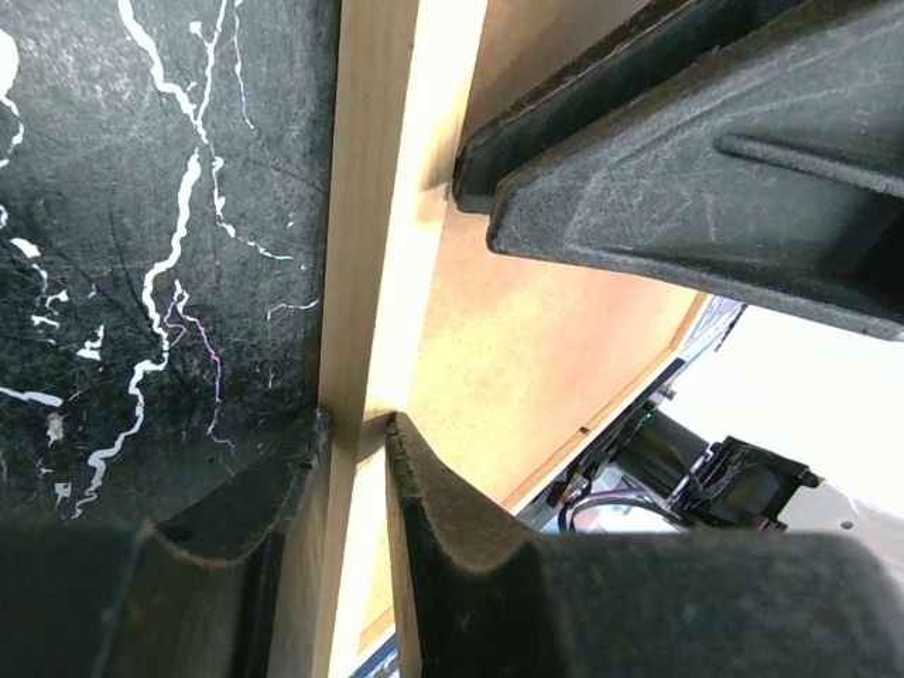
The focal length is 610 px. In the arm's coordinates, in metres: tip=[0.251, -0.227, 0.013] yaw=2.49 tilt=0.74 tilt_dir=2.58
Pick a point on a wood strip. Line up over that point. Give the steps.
Wood strip: pixel (408, 41)
Spot straight below the gripper: (352, 418)
Error right in the picture ≈ 0.007 m
Error up in the picture ≈ 0.088 m
Picture right, in the arm's axes = (cos(yaw), sin(yaw)) = (cos(2.49), sin(2.49)) = (-0.795, 0.606)
Picture up, in the arm's axes = (-sin(yaw), cos(yaw)) = (-0.606, -0.795)
Move = error right × picture right + error up × picture up = 0.007 × (-0.795, 0.606) + 0.088 × (-0.606, -0.795) = (-0.059, -0.066) m
New position = tip + move = (0.251, -0.227) + (-0.059, -0.066) = (0.192, -0.293) m
Length of the move = √((-0.059)² + (-0.066)²) = 0.089 m
Lined up to begin with (within 0.02 m)? 0.089 ≥ 0.02, so no
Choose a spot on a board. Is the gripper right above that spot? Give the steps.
Board: pixel (54, 158)
Spot straight below the gripper: (352, 418)
Error right in the picture ≈ -0.041 m
Error up in the picture ≈ 0.083 m
Picture right, in the arm's axes = (cos(yaw), sin(yaw)) = (cos(2.49), sin(2.49)) = (-0.795, 0.606)
Picture up, in the arm's axes = (-sin(yaw), cos(yaw)) = (-0.606, -0.795)
Move = error right × picture right + error up × picture up = -0.041 × (-0.795, 0.606) + 0.083 × (-0.606, -0.795) = (-0.018, -0.091) m
New position = tip + move = (0.251, -0.227) + (-0.018, -0.091) = (0.233, -0.318) m
Length of the move = √((-0.018)² + (-0.091)²) = 0.093 m
Lined up (within 0.02 m)? 0.093 ≥ 0.02, so no
